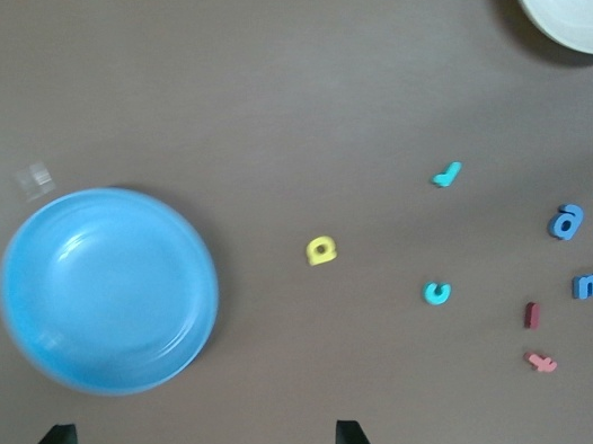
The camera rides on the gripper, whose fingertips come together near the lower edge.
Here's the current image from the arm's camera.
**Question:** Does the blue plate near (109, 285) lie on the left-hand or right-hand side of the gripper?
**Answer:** Left

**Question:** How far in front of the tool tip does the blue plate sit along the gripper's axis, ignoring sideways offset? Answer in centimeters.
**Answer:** 26.0 cm

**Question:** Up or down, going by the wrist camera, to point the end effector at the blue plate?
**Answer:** Up

